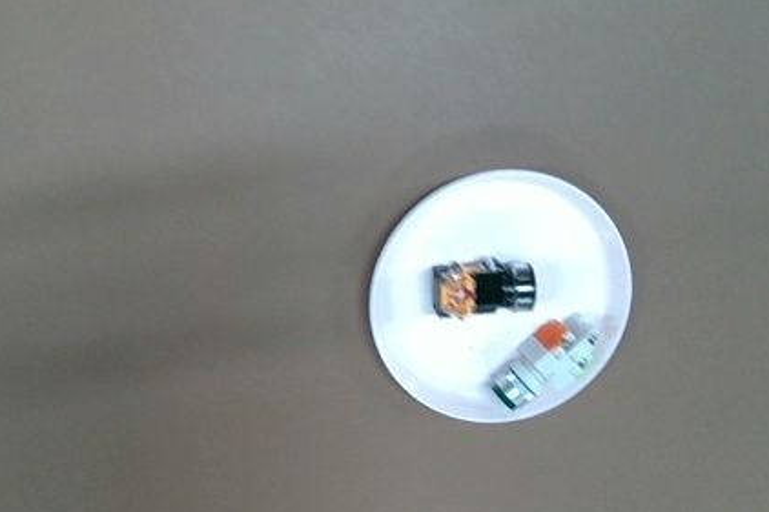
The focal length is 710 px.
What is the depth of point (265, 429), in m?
0.54
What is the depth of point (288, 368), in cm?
52.7
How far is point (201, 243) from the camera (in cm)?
49.8
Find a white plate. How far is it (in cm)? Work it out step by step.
Position in the image: (534, 219)
Opposite edges: (370, 296), (631, 296)
Apparent span = 631 - 370 = 261 px
Actual span ≈ 18.6 cm
Depth = focal length · actual span / apparent span = 710 · 18.6 / 261 = 50.6 cm
